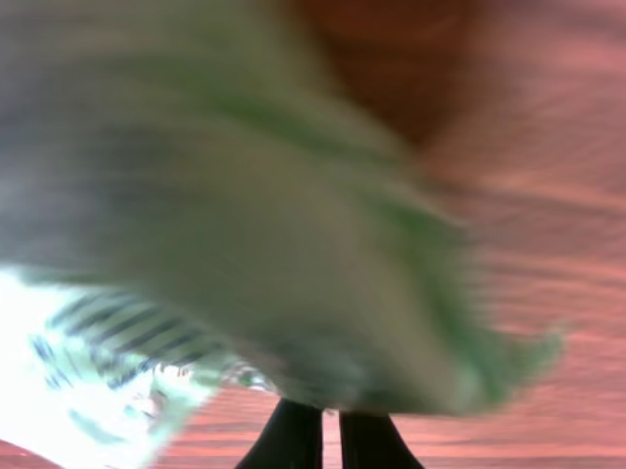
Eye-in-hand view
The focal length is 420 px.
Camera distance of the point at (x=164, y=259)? About 9.1 centimetres from the camera.
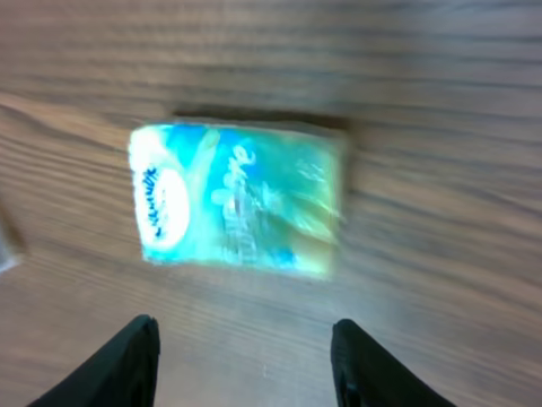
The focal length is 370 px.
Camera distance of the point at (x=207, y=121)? About 14.4 centimetres from the camera.
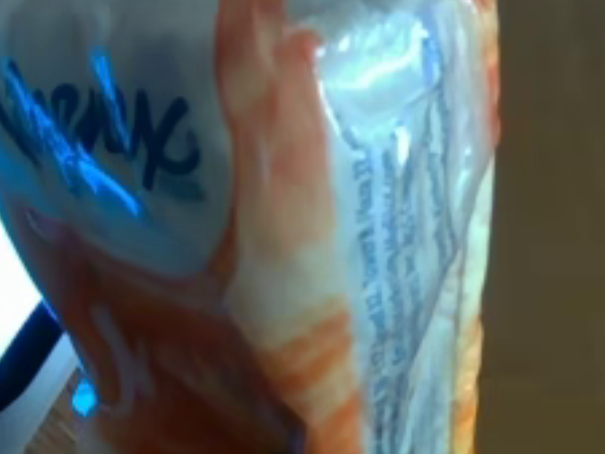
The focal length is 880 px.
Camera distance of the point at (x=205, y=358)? About 8.0 centimetres from the camera.
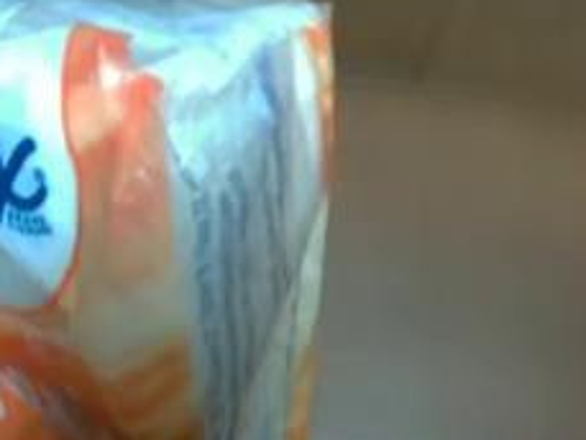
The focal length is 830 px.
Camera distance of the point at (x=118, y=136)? About 6.4 centimetres from the camera.
